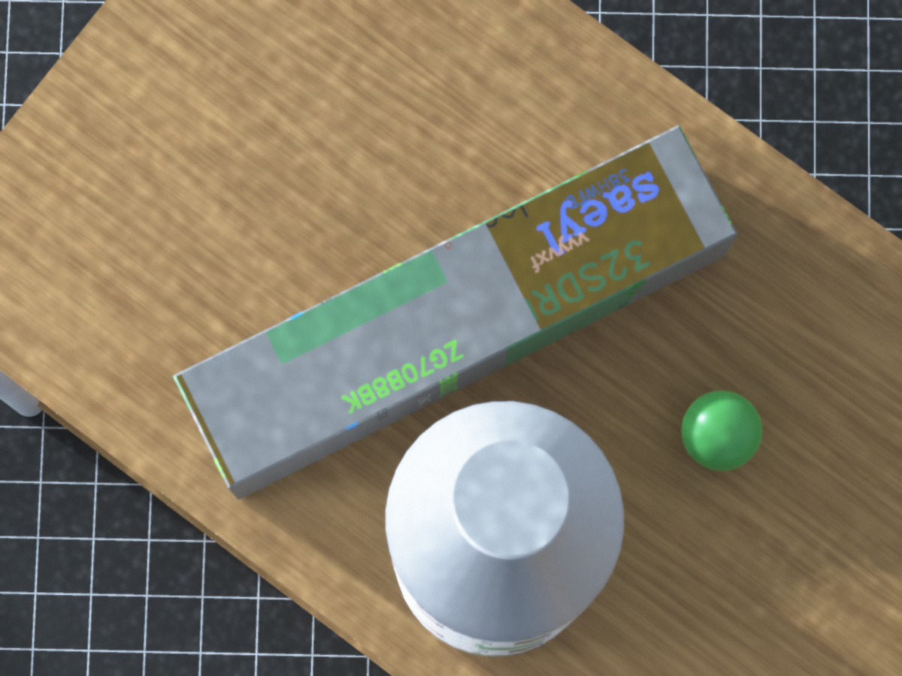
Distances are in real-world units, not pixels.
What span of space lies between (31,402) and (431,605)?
0.490 meters

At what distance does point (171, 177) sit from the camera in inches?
34.81

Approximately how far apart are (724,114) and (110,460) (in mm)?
403

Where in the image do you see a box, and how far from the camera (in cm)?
(456,312), 83.6 cm

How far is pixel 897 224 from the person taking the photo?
1.203 m

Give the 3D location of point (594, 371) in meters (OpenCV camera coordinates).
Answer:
(0.050, 0.012, 0.874)

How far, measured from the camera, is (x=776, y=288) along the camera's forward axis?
878mm

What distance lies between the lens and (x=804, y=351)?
875mm

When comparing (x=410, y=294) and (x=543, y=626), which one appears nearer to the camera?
(x=543, y=626)

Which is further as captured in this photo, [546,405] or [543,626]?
[546,405]

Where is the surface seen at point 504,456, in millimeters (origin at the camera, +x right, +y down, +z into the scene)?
(14, 31, 654)

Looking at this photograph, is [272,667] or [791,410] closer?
[791,410]

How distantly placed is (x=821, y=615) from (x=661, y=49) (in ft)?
1.402

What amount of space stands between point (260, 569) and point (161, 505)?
0.195 feet

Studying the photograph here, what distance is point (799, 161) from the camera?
120.8cm

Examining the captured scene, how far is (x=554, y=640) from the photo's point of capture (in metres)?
0.859

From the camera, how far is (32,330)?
0.876m

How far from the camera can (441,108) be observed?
888 millimetres
